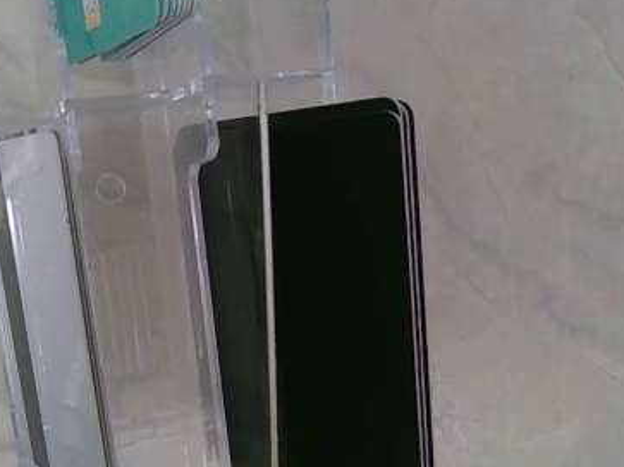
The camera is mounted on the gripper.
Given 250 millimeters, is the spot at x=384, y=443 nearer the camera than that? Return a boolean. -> true
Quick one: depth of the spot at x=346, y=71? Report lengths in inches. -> 8.7 inches or so.
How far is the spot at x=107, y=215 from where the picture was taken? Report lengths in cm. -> About 20.5 centimeters.
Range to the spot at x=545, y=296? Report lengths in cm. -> 25.1 centimeters or so.
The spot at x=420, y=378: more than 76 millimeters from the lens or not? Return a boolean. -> true
